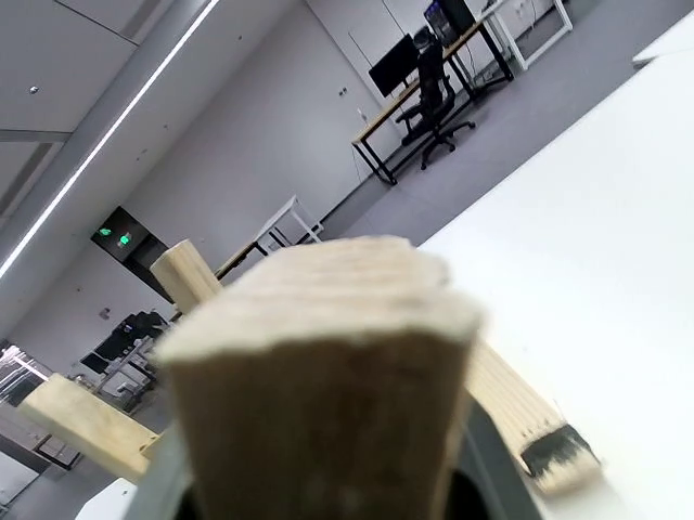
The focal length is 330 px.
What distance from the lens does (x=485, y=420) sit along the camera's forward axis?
6.8cm

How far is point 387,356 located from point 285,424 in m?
0.02

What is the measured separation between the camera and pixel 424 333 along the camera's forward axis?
0.05 m

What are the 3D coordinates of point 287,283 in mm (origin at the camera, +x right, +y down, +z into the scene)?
(-11, 0, 66)

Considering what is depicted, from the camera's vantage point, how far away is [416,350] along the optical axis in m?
0.05

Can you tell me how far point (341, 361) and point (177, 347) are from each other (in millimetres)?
24

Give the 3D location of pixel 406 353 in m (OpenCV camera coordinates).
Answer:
(0.009, 0.010, 0.047)

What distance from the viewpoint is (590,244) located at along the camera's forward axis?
0.30 m

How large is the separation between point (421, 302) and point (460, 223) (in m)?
0.48

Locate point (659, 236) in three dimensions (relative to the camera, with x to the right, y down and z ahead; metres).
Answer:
(0.243, -0.037, 0.251)

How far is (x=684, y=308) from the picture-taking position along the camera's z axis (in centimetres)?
20.2

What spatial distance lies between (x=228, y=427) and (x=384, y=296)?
3.1 cm

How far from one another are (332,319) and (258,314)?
0.53 inches

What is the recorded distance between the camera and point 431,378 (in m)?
0.05

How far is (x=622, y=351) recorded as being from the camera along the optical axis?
0.690 feet

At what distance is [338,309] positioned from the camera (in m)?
0.05

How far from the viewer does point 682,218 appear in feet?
0.81

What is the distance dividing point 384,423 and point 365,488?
0.01 metres
